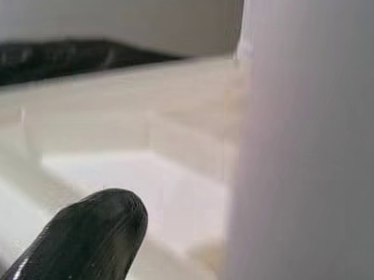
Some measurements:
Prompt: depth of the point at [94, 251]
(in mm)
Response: Roughly 69 mm.

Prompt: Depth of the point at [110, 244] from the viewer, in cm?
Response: Estimated at 7.6 cm.

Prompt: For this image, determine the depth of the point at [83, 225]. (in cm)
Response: Roughly 7.3 cm.

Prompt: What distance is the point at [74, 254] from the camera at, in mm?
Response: Approximately 67 mm.

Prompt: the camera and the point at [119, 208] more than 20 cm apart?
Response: no

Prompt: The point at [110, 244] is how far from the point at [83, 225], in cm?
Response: I get 0.7 cm.

